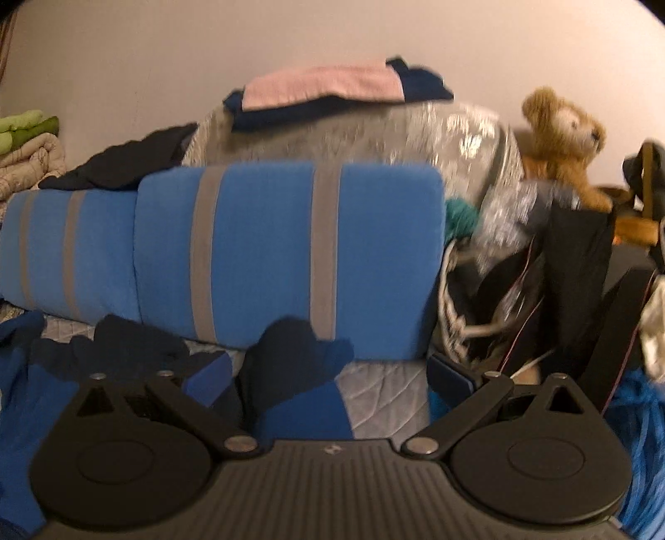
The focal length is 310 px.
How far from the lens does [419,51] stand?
0.570 m

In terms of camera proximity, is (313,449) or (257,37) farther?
(257,37)

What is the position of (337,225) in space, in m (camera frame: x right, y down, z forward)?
(0.008, -0.088, 0.473)

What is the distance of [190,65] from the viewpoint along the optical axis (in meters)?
0.626

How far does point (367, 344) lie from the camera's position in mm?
518

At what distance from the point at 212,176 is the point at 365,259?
0.996ft

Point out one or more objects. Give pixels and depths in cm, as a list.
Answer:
- teddy bear (561,137): 49.6 cm

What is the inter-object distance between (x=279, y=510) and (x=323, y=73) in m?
0.618

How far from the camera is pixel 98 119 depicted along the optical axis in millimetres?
701

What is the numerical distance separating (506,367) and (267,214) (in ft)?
1.377

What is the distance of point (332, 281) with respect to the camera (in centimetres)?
48.9

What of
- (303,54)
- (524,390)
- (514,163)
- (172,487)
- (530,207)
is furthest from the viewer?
(303,54)

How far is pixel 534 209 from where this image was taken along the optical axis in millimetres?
430

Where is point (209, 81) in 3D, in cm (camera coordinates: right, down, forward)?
(-32.4, -53.2, 64.8)

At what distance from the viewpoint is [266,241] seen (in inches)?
19.13

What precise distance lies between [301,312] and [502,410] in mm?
442

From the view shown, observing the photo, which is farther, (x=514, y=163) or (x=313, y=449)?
(x=514, y=163)

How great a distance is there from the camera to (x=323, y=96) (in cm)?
48.0
